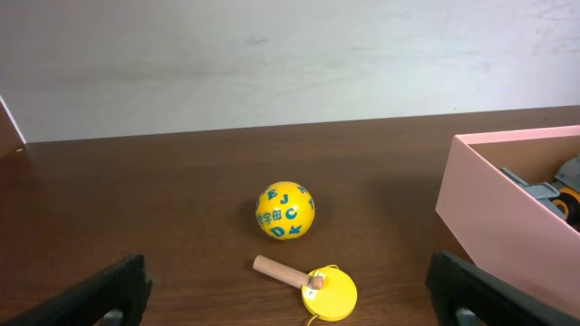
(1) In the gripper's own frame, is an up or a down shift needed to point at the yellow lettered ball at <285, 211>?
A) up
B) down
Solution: B
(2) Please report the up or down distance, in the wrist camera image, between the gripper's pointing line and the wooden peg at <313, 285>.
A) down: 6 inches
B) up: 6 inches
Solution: A
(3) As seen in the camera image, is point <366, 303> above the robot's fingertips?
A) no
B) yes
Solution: A
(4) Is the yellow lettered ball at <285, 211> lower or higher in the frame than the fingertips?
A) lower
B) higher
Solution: B
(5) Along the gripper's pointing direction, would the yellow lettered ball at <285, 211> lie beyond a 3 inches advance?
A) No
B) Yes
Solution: B
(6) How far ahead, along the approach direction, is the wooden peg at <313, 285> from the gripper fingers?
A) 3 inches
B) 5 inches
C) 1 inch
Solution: B
